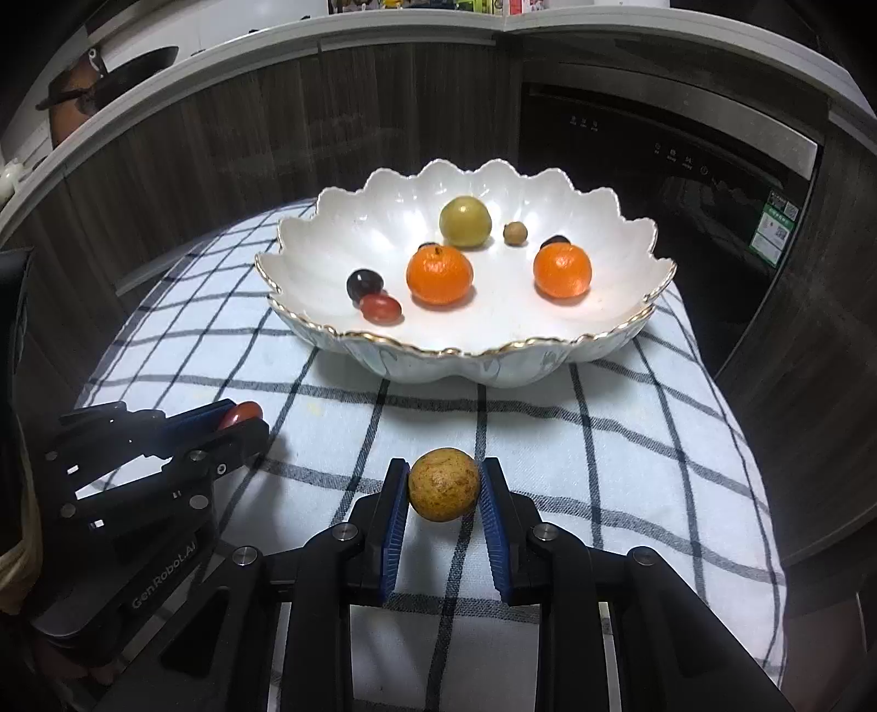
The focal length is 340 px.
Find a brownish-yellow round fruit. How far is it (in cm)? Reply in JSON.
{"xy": [444, 484], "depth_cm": 10.8}
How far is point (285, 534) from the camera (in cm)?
14.3
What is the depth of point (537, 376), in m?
0.158
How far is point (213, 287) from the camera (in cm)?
29.4
